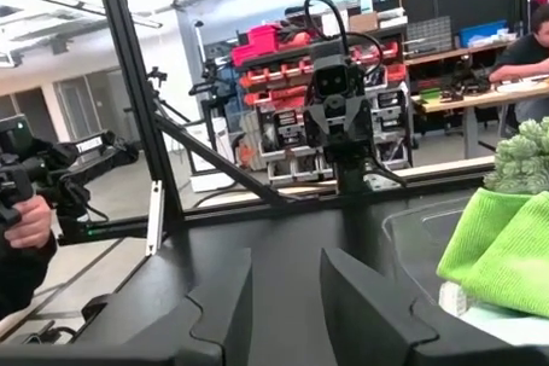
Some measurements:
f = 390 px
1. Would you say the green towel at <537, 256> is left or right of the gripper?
right
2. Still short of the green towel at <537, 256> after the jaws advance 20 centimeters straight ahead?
no
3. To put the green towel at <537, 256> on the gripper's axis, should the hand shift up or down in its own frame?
down
